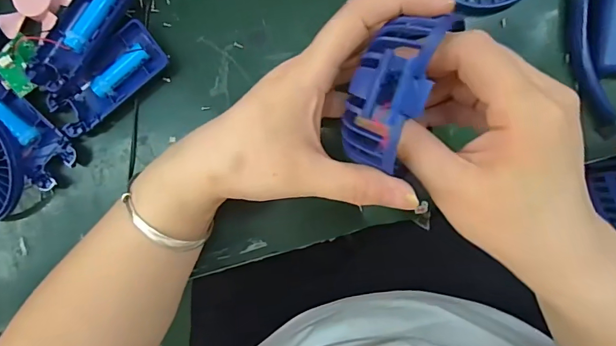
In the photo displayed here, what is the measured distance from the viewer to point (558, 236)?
0.209 meters

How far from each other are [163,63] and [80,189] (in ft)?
0.386

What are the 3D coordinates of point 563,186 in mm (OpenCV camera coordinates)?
(111, 6, 202)

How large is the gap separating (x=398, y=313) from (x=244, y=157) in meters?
0.239

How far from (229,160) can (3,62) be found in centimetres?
20.6

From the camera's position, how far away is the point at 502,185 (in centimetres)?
20.7

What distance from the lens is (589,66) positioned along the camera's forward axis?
30.3 centimetres

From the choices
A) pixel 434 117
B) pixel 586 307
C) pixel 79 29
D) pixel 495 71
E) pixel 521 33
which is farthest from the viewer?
pixel 521 33

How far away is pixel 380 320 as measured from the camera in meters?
0.382

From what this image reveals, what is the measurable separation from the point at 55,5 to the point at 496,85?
12.13 inches

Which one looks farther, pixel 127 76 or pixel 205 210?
pixel 127 76

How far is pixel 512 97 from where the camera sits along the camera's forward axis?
19.5 cm

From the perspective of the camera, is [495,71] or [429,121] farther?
[429,121]

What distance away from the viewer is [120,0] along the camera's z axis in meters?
0.291

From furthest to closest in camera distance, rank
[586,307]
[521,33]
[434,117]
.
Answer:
[521,33]
[434,117]
[586,307]

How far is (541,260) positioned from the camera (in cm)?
21.7

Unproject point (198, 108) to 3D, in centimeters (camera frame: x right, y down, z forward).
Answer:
(-8.3, -4.9, 30.8)

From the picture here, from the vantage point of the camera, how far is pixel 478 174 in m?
0.212

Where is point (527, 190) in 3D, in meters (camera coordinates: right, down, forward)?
(0.096, 0.008, 0.202)

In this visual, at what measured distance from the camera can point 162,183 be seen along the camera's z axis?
23.2 cm

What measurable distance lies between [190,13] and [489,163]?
23.3 centimetres

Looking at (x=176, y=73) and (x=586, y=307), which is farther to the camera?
(x=176, y=73)

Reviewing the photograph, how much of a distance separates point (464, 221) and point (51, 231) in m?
0.291
